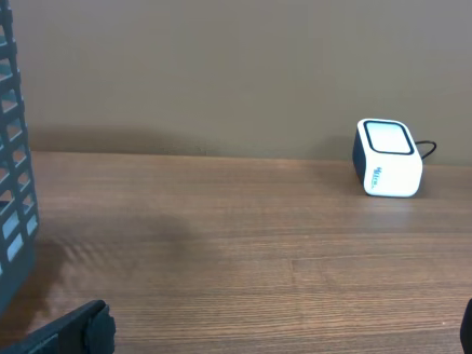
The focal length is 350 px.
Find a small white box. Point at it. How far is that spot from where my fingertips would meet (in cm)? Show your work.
Where the fingertips would meet: at (284, 318), depth ≈ 9.5 cm
Small white box: at (387, 158), depth ≈ 52.4 cm
Ahead = object depth - fingertip depth = 52.4 - 9.5 = 42.9 cm
Right of the fingertips ≈ 15.0 cm
Down from the fingertips ≈ -8.9 cm
Distance = √(ahead² + right² + down²) = √(42.9² + 15.0² + (-8.9)²) = 46.3 cm
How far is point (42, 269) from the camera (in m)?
0.345
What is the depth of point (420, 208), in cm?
52.1
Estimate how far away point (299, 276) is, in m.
0.370
